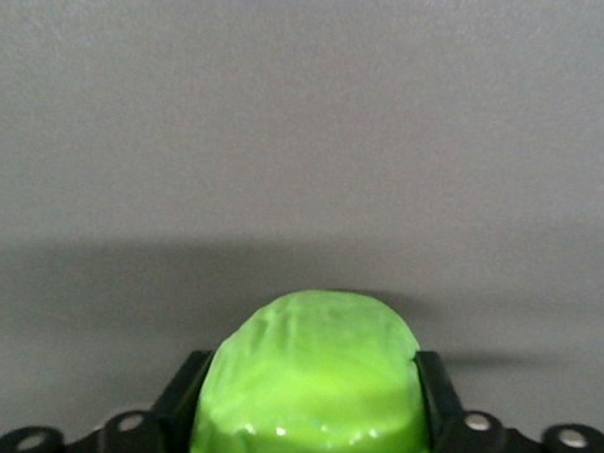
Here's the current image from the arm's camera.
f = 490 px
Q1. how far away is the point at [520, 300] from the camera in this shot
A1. I'd say 6.6 in.

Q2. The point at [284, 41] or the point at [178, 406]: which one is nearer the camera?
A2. The point at [178, 406] sits closer.

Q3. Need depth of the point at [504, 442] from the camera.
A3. I'd say 4.1 in.

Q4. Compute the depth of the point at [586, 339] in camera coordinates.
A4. Maybe 6.7 in.

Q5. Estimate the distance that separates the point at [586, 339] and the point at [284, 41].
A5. Just about 5.8 in.

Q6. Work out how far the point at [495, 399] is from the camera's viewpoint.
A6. Around 7.0 in.

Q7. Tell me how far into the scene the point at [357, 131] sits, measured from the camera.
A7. The point at [357, 131] sits about 6.3 in away.

